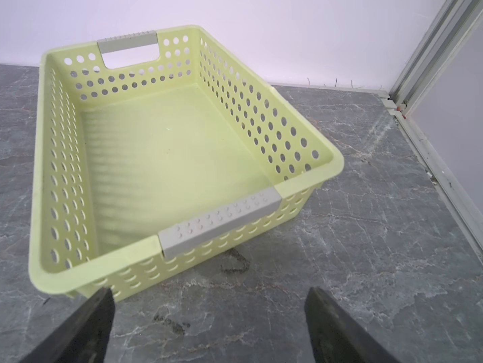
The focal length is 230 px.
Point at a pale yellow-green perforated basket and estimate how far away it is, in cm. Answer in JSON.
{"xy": [170, 139], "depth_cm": 29.6}
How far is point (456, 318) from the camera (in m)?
0.18
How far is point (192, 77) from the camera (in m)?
0.38
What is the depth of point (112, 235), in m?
0.21
